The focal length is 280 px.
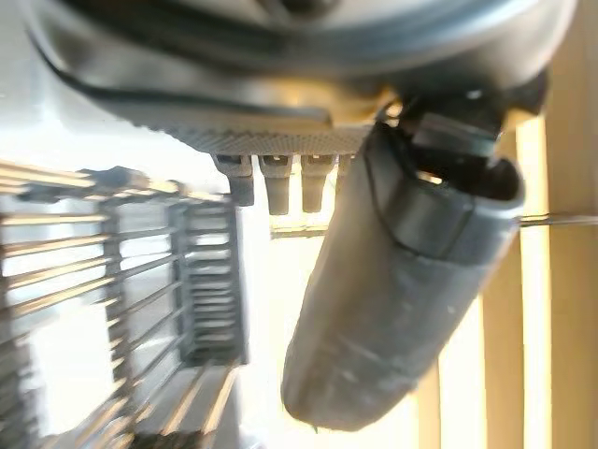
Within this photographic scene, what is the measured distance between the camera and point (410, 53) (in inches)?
1.67

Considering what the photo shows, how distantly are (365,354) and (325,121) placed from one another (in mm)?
50

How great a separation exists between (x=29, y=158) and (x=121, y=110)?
115 mm

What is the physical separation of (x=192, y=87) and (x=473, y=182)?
54 millimetres

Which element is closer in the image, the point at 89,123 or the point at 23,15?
the point at 23,15

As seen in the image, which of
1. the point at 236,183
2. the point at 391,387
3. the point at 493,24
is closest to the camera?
the point at 493,24

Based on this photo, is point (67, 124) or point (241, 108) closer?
point (241, 108)

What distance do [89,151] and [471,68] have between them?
178mm

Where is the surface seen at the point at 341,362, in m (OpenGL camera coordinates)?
(0.006, -0.028, -0.064)

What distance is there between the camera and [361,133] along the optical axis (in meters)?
0.06

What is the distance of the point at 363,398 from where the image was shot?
0.07 metres

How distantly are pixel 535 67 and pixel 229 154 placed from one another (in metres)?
0.07

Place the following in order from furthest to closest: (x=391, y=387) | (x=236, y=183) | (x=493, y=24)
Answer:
(x=236, y=183) → (x=391, y=387) → (x=493, y=24)

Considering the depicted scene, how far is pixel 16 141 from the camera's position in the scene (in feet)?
0.42

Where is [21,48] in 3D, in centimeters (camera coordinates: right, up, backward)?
(-12.2, 7.9, -11.5)

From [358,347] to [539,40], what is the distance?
0.06 metres

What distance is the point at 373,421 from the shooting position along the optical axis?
2.80 inches

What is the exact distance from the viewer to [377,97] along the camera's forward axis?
50mm

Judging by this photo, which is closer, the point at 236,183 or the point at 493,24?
the point at 493,24

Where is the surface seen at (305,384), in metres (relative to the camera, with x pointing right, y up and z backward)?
(-0.002, -0.038, -0.072)

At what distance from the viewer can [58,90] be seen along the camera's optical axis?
0.409ft

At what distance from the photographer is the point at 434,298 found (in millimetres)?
52

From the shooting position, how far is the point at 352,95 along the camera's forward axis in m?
0.05
